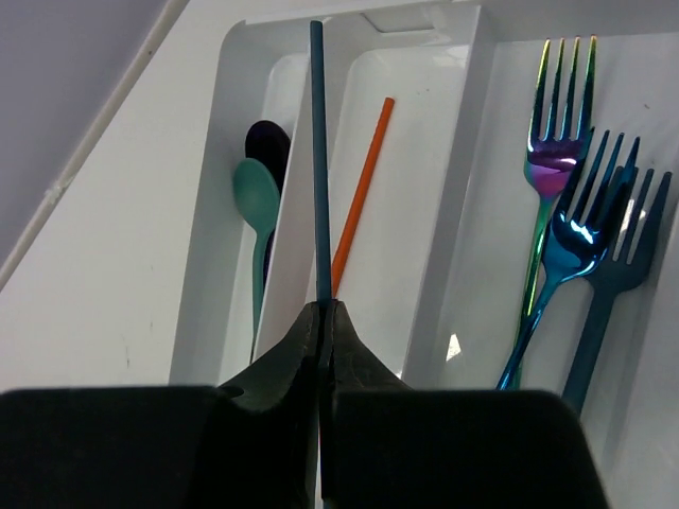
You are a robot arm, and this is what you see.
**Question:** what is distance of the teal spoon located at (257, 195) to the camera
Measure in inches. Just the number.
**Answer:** 9.7

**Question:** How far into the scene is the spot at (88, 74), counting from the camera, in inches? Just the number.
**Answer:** 14.4

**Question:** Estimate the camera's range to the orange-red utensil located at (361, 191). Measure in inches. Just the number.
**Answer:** 8.9

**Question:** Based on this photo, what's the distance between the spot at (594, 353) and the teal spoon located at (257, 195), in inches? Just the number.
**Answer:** 7.3

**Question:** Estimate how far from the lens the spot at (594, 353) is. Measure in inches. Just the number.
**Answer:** 6.5

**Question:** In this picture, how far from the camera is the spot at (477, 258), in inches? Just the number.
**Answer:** 7.7

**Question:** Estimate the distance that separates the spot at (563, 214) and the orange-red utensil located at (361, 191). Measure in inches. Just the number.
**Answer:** 3.9

